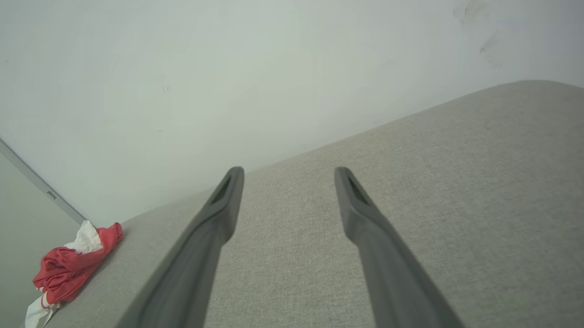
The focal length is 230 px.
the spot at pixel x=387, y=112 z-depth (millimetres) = 584
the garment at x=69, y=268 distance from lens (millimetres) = 397
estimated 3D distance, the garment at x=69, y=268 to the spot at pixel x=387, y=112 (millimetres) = 753
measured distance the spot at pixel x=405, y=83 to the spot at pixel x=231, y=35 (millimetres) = 427
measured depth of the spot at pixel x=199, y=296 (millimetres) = 63
